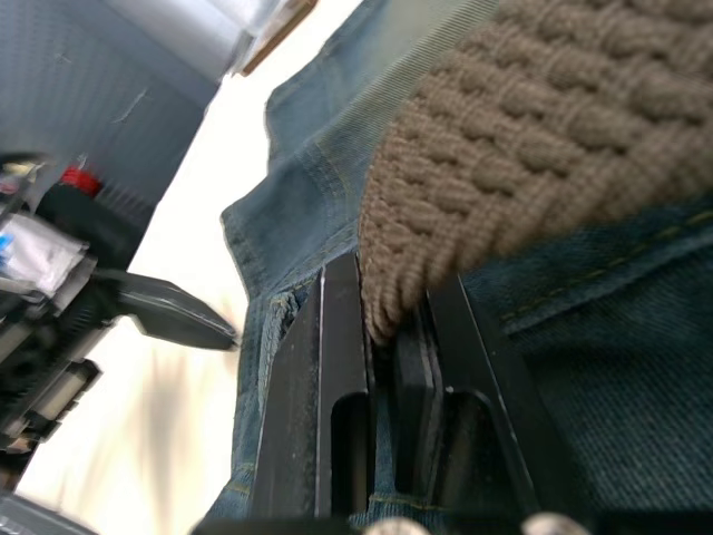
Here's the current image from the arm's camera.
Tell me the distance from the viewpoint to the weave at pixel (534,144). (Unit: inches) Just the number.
2.2
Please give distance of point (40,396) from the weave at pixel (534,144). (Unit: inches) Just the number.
8.3
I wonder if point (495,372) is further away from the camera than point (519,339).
No
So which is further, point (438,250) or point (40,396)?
point (40,396)
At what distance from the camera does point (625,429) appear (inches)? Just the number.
2.8
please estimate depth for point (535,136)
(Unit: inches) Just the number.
2.2
